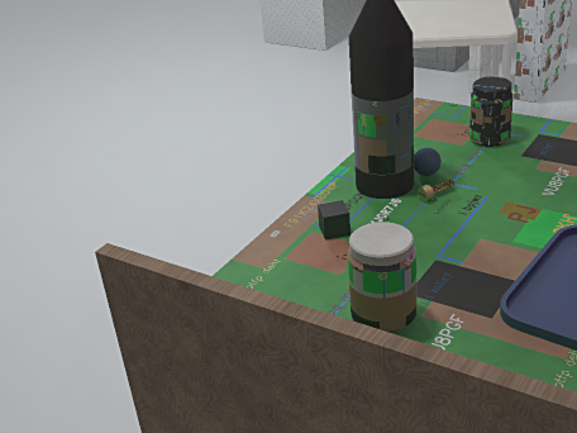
How far off is the jar at 491,112 from whoever took this picture? I need it in m.
1.31 m.
How far off is the spot at 414,17 from whoever took this picture? I need it in m.
2.77 m.
How far off is the block at 334,219 from whoever took this picture? I need it in m.
1.14 m.
How far off is the ball at 427,161 from whoever took this picture? I need it in m.
1.26 m.
How far off is the spot at 551,247 from whoever took this picture? I need it in m.
1.08 m.
